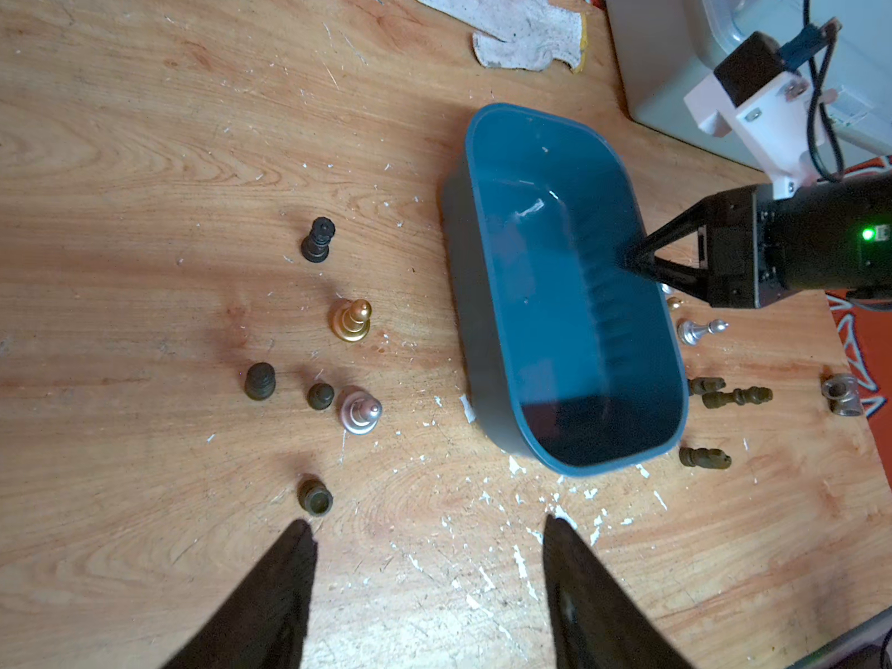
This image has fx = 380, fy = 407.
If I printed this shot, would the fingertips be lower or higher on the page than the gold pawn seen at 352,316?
lower
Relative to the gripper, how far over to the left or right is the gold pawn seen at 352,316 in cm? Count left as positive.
4.5
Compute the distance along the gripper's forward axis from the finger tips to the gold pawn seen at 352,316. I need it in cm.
15.4
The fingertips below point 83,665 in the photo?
no
